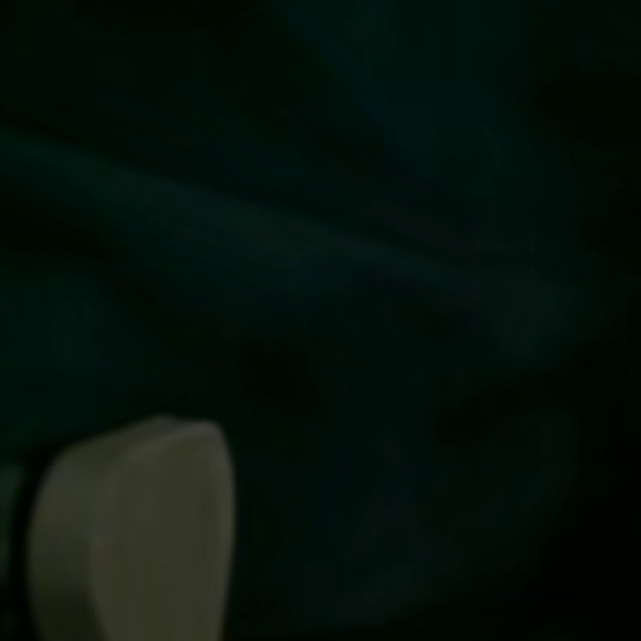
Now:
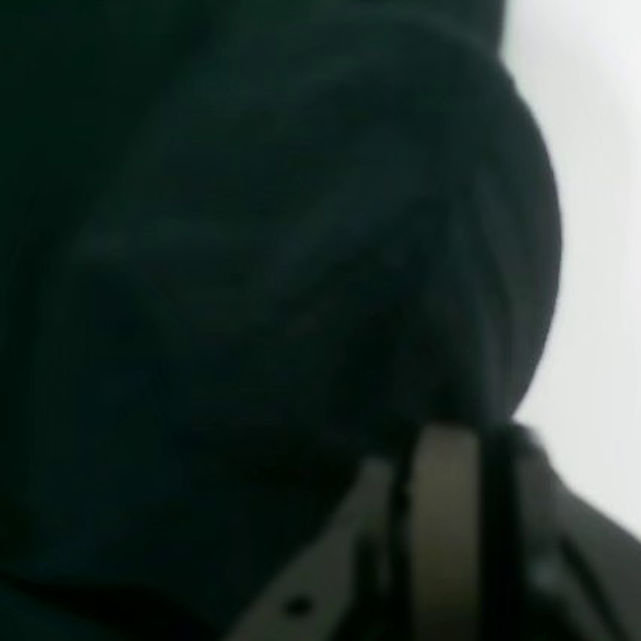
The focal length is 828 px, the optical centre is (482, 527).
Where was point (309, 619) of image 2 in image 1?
on the gripper
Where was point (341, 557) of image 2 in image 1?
on the gripper
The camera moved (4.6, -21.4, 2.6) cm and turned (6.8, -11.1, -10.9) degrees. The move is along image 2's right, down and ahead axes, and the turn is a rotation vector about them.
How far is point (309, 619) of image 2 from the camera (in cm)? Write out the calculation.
In image 1: it moves with the camera, so can't triangulate
Estimated depth ≈ 8.2 cm
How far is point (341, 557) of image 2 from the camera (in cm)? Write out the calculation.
In image 1: it moves with the camera, so can't triangulate
Estimated depth ≈ 9.1 cm
